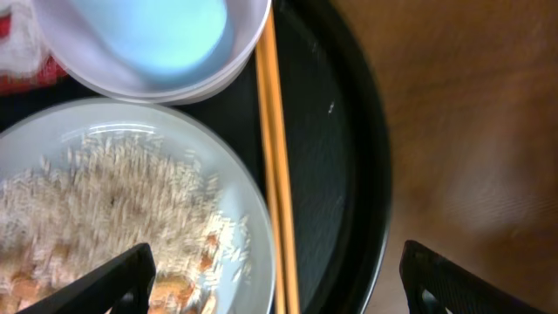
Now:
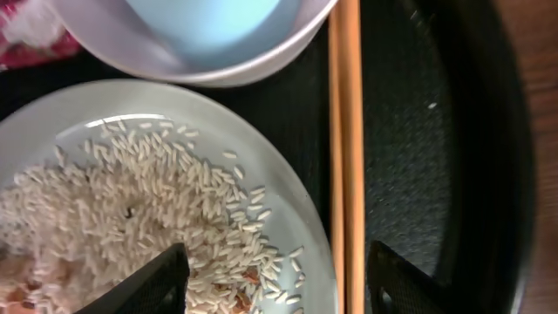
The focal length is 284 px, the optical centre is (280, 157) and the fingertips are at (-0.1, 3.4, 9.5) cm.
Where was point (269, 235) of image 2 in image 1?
[223, 208]
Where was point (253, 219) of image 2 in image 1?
[210, 196]
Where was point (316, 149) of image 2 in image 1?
[254, 146]
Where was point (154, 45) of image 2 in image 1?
[124, 71]
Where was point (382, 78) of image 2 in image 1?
[296, 89]
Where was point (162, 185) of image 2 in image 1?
[137, 176]
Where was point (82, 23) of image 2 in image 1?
[68, 50]
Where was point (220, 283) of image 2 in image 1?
[189, 245]
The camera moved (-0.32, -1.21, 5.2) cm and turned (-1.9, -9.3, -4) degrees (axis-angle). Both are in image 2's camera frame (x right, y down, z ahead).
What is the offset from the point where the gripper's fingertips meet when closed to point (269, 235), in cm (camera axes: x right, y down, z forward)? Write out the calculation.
Same point in image 1: (223, 208)
Lens distortion: small
With the camera's turn undone = (223, 208) rotated by (1.9, 9.3, 4) degrees = (267, 195)
Shift in y = 195 − 235 = -40 px
Pixels from centre = 195 − 157 = 38 px
Depth = (focal length × move down − pixels from centre × move ahead) / shift = (284 × (-1.21) − 38 × 5.2) / (-40) = (-343.64 − 197.6) / (-40) = -541.24 / (-40) = 13.5 cm
Right of the camera = (x − centre x) × depth / focal length = (269 − 280) × 13.5 / 284 = -0.5 cm
Down from the camera = (y − centre y) × depth / focal length = (235 − 157) × 13.5 / 284 = 3.7 cm
Offset = (right, down, depth) − fingertips = (-0.5, 3.7, 13.5) − (-0.1, 3.4, 9.5) = (-0.4, 0.3, 4.0) cm
Between the fingers? no
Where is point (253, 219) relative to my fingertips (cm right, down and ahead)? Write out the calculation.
Same point in image 1: (210, 196)
Lens distortion: small
With the camera's turn undone = (210, 196) rotated by (1.9, 9.3, 4) degrees = (255, 182)
Shift in y = 182 − 219 = -37 px
Pixels from centre = 182 − 157 = 25 px
Depth = (focal length × move down − pixels from centre × move ahead) / shift = (284 × (-1.21) − 25 × 5.2) / (-37) = (-343.64 − 130) / (-37) = -473.64 / (-37) = 12.8 cm
Right of the camera = (x − centre x) × depth / focal length = (253 − 280) × 12.8 / 284 = -1.2 cm
Down from the camera = (y − centre y) × depth / focal length = (219 − 157) × 12.8 / 284 = 2.8 cm
Offset = (right, down, depth) − fingertips = (-1.2, 2.8, 12.8) − (-0.1, 3.4, 9.5) = (-1.1, -0.6, 3.3) cm
Between the fingers? no
